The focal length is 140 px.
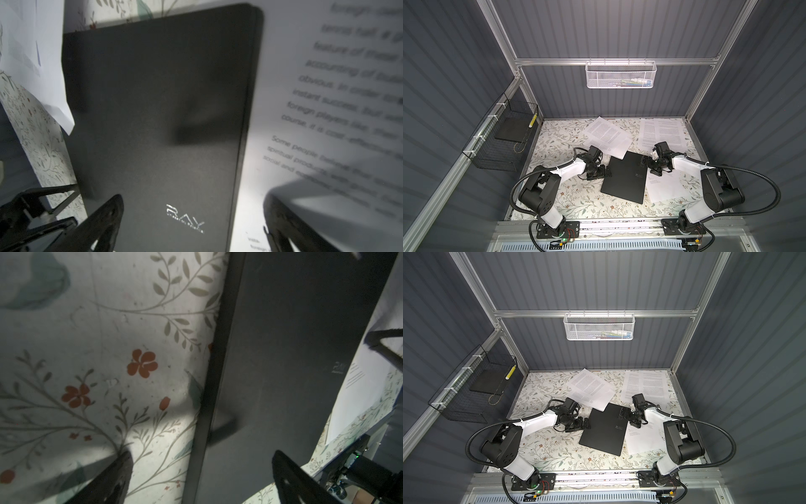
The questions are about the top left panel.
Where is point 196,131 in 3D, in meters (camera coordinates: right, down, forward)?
(0.001, 0.006, 0.104)

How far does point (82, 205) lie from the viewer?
1.029 ft

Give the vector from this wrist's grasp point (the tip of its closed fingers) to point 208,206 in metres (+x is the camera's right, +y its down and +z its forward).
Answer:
(0.013, 0.017, 0.027)

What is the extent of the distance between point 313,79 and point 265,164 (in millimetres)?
50

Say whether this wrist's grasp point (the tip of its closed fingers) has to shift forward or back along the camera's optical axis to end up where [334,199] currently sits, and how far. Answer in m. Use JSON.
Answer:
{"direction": "back", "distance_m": 0.020}

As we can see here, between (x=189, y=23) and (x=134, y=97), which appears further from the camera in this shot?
(x=134, y=97)

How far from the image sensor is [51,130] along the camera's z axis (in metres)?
0.277

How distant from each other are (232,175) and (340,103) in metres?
0.070

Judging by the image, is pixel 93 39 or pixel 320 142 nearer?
pixel 320 142

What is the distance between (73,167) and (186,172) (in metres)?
0.248

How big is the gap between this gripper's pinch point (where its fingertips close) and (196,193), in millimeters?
31

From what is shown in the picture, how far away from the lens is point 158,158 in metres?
0.130

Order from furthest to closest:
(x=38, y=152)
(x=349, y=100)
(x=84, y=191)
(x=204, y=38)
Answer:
(x=38, y=152), (x=84, y=191), (x=204, y=38), (x=349, y=100)

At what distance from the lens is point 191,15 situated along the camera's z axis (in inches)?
3.24

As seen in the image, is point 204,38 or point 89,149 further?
point 89,149

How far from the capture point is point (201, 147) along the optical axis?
10.7 centimetres

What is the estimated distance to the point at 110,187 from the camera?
0.198m

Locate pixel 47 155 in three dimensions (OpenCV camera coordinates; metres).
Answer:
(-0.364, 0.077, 0.349)

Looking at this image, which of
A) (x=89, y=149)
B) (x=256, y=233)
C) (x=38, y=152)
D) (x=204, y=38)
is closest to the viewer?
(x=204, y=38)

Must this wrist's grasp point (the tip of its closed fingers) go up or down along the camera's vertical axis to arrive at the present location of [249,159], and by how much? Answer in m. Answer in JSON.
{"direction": "up", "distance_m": 0.028}

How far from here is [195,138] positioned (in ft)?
0.349

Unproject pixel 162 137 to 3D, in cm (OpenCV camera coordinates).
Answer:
(-2.8, 1.1, 12.0)

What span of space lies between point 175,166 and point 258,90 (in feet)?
0.288

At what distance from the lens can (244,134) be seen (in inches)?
3.48

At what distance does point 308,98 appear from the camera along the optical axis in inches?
2.67

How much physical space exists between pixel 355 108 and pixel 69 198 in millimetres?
386

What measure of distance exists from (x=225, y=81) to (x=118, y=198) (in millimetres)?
94
